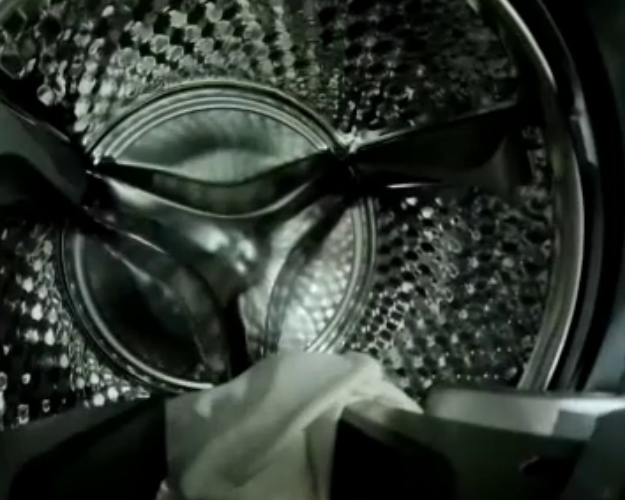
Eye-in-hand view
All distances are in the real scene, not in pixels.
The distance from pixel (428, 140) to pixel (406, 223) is 18.7cm.
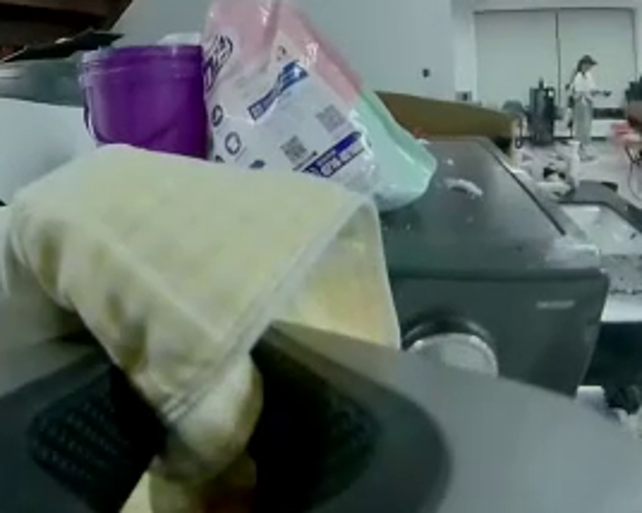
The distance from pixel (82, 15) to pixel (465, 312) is 209.7cm.
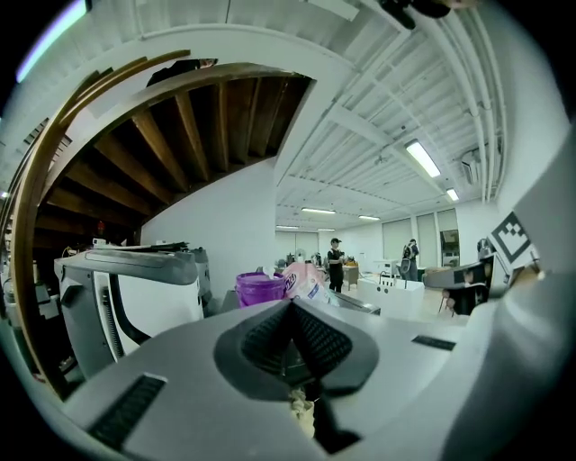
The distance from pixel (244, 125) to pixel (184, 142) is 55.0cm.
